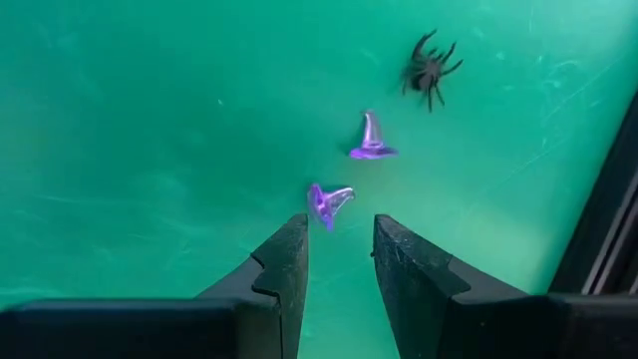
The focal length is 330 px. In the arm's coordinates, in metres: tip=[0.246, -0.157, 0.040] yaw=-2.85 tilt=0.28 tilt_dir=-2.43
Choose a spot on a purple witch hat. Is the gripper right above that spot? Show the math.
Purple witch hat: at (324, 202)
Where the gripper would land: (314, 192)
Error right in the image ≈ 0.006 m
Error up in the image ≈ -0.006 m
Image right, in the arm's axes = (cos(yaw), sin(yaw)) = (cos(-2.85), sin(-2.85)) = (-0.958, -0.287)
Image up, in the arm's axes = (-sin(yaw), cos(yaw)) = (0.287, -0.958)
Move = error right * image right + error up * image up = 0.006 * (-0.958, -0.287) + (-0.006) * (0.287, -0.958) = (-0.007, 0.004) m
Target = tip + move = (0.246, -0.157) + (-0.007, 0.004) = (0.239, -0.153) m
Distance to move = sqrt((-0.007)^2 + 0.004^2) = 0.008 m
Lined up (within 0.02 m)? 0.008 < 0.02, so yes
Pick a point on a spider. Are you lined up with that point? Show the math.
Spider: at (424, 73)
Where the gripper would land: (314, 192)
Error right in the image ≈ 0.054 m
Error up in the image ≈ 0.055 m
Image right, in the arm's axes = (cos(yaw), sin(yaw)) = (cos(-2.85), sin(-2.85)) = (-0.958, -0.287)
Image up, in the arm's axes = (-sin(yaw), cos(yaw)) = (0.287, -0.958)
Move = error right * image right + error up * image up = 0.054 * (-0.958, -0.287) + 0.055 * (0.287, -0.958) = (-0.036, -0.068) m
Target = tip + move = (0.246, -0.157) + (-0.036, -0.068) = (0.210, -0.225) m
Distance to move = sqrt((-0.036)^2 + (-0.068)^2) = 0.077 m
Lined up (within 0.02 m)? 0.077 >= 0.02, so no
